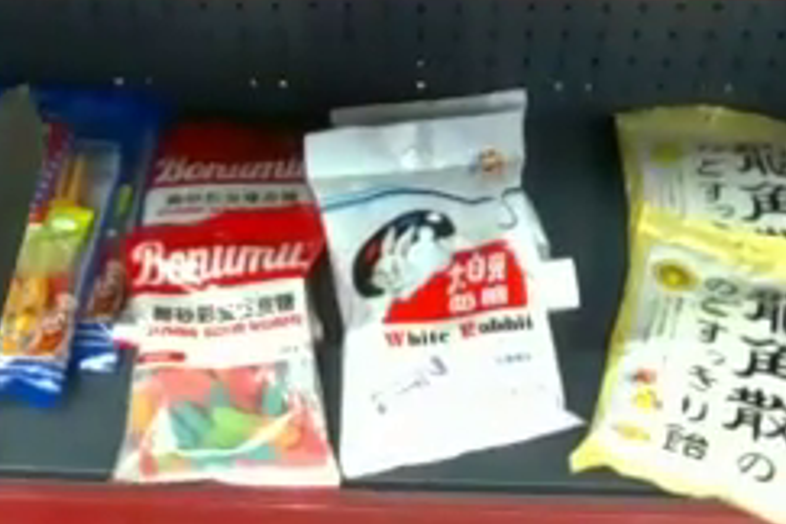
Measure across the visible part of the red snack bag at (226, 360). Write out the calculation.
Real size ≈ 16.2 cm
Edges: (226, 215), (226, 480)
Size in pixels = 480 − 215 = 265 px
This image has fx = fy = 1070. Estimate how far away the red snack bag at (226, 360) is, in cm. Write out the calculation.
Distance from the camera = focal length × real size / size in pixels = 1070 × 16.2 / 265 = 65.4 cm
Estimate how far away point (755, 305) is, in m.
0.645
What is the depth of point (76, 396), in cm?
63.3
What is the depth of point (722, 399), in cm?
60.3
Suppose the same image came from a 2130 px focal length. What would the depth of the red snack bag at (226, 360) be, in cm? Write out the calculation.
Distance from the camera = focal length × real size / size in pixels = 2130 × 16.2 / 265 = 130.2 cm
